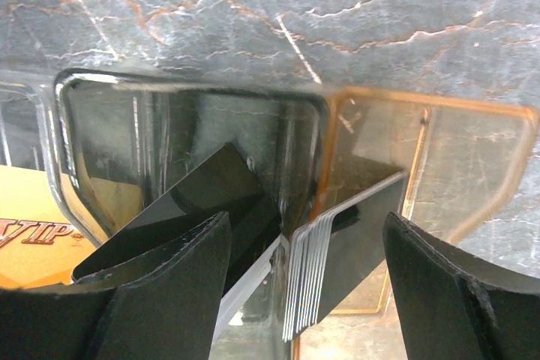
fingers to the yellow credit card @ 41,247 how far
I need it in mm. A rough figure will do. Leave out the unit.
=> 130
